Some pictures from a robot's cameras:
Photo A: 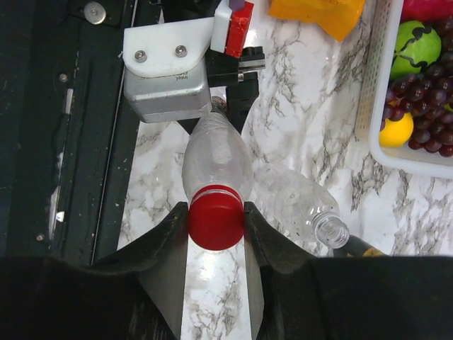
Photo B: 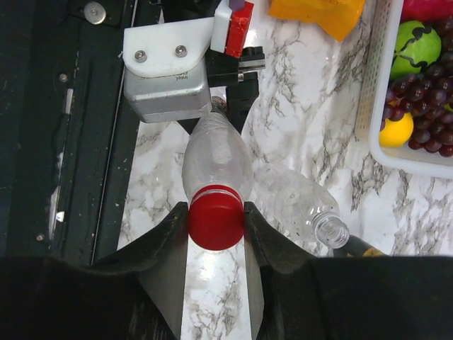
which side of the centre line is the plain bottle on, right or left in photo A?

right

